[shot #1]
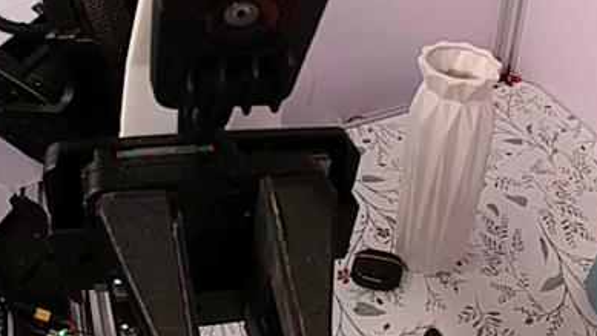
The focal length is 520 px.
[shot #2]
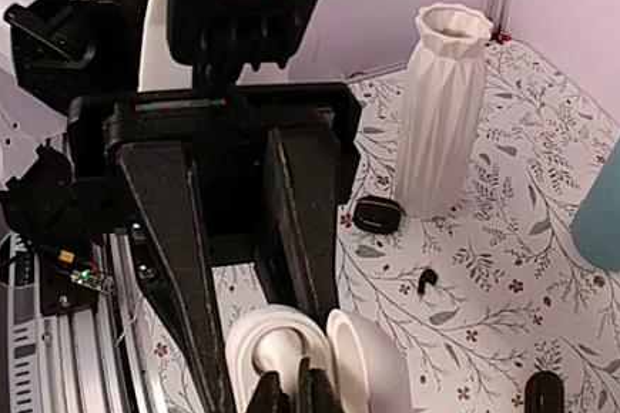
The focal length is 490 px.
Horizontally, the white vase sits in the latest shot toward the right.
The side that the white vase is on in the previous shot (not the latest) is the right.
